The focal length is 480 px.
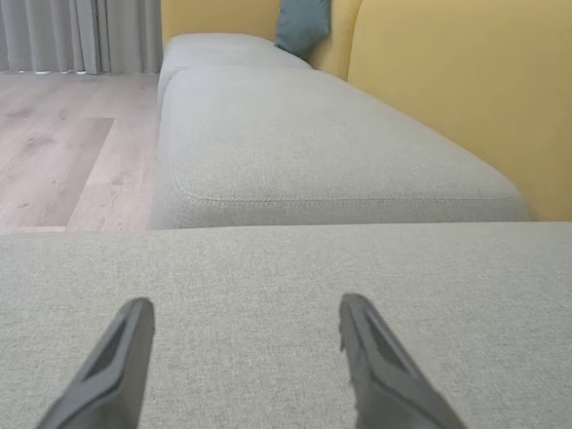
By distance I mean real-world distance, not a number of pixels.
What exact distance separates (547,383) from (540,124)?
0.617 metres

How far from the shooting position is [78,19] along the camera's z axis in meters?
3.353

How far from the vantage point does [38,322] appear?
30.8cm

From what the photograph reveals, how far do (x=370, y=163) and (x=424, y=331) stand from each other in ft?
1.472

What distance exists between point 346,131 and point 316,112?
0.436ft

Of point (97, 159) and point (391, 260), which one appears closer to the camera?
point (391, 260)

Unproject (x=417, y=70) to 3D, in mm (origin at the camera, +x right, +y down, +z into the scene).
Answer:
(310, -339, 1208)

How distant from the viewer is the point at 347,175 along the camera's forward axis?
2.321 ft

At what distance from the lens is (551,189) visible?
0.772 metres

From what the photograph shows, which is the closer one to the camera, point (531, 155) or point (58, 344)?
point (58, 344)

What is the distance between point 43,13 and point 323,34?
245.4 cm

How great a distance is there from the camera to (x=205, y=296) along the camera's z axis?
0.345 meters

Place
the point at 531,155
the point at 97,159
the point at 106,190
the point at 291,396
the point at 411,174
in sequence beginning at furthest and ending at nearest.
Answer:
the point at 97,159
the point at 106,190
the point at 531,155
the point at 411,174
the point at 291,396

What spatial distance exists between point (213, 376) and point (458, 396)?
0.141 meters

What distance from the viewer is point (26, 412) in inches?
9.29

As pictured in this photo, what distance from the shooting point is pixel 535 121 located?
813mm

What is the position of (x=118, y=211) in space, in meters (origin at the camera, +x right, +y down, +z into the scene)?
(-0.488, -0.010, 1.361)

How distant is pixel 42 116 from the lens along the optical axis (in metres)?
2.282

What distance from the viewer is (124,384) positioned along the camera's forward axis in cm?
7.7

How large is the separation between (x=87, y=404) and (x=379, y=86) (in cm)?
143.5

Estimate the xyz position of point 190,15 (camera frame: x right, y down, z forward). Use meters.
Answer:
(-0.532, -1.098, 2.725)

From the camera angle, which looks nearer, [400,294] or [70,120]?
[400,294]

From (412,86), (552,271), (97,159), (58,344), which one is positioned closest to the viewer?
(58,344)
